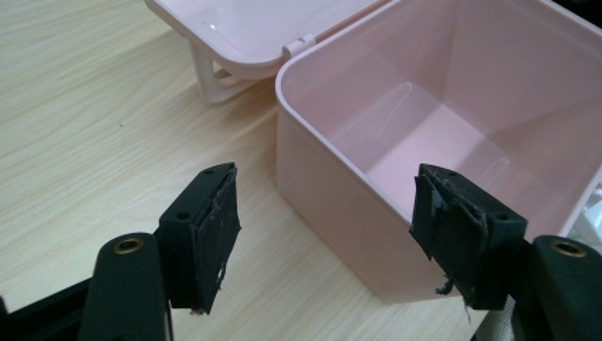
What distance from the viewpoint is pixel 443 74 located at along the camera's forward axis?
31.6cm

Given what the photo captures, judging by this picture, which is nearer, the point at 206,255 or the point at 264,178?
the point at 206,255

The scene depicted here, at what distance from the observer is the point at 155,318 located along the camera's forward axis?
5.1cm

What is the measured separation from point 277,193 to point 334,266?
0.08m

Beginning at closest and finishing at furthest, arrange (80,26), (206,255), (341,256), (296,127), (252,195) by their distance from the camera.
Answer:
(206,255) → (296,127) → (341,256) → (252,195) → (80,26)

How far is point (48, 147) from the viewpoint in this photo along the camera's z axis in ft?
0.89

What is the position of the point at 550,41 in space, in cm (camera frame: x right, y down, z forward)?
(19.2, -9.9, 23.5)

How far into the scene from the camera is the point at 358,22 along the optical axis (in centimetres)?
19.4

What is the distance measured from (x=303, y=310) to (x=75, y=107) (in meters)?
0.28

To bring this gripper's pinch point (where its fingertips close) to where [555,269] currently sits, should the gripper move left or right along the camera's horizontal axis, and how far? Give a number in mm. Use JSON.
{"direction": "right", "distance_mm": 38}

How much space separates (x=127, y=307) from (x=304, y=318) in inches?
7.88

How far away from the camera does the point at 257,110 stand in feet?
1.02

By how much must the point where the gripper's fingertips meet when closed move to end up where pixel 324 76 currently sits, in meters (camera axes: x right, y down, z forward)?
(0.006, -0.072, 0.096)

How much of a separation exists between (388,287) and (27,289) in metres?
0.26

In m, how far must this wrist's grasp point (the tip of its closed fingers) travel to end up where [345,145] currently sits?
0.19

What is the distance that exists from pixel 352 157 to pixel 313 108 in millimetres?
80

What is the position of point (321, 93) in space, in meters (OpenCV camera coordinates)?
(0.015, -0.057, 0.226)

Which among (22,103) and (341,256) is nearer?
(341,256)

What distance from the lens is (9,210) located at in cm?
24.2

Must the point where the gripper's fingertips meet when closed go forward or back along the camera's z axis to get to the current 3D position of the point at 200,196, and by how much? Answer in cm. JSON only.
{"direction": "back", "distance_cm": 3.3}

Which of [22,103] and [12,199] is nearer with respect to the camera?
[12,199]

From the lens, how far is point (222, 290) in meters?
0.23

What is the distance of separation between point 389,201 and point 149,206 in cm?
20.2

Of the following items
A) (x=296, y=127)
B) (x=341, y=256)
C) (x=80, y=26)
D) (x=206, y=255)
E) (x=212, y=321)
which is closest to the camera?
(x=206, y=255)

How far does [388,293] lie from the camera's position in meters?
0.22

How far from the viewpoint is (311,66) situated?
18.8 centimetres

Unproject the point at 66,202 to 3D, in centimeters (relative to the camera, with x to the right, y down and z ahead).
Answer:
(-19.2, 2.6, 25.0)
